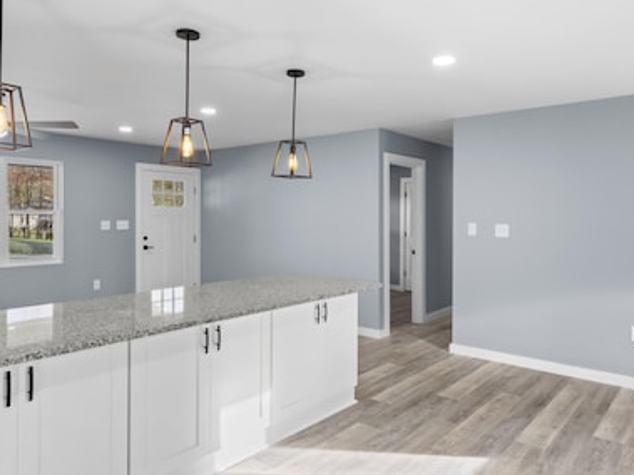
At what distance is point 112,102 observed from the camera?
455 cm

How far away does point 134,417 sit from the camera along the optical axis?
226 centimetres

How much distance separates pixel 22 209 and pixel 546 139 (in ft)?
19.2

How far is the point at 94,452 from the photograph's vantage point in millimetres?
2127

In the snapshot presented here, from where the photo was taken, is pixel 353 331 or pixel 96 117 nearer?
pixel 353 331

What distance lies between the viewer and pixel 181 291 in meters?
3.15

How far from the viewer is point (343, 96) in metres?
4.22

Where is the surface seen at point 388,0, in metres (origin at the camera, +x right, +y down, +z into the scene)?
(0.34, -1.12, 2.41)

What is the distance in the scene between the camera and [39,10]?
2.55 metres

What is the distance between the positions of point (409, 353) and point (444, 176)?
2.93 m

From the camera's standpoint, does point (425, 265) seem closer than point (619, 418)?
No

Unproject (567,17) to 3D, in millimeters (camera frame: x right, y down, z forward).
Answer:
(1271, -1116, 2590)

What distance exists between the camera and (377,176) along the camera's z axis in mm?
5617

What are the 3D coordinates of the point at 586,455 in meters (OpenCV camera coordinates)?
(1.56, 1.27, 2.97)

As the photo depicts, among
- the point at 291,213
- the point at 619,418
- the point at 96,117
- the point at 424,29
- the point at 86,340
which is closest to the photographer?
the point at 86,340

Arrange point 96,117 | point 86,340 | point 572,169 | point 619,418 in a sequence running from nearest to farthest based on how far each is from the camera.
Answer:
point 86,340, point 619,418, point 572,169, point 96,117

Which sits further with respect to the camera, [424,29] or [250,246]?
[250,246]

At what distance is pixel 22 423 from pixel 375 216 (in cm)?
422

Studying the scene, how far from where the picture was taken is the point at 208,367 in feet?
8.52

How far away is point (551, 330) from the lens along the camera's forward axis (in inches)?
178

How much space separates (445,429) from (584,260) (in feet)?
6.76

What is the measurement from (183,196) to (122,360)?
5650mm

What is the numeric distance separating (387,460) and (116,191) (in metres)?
5.45
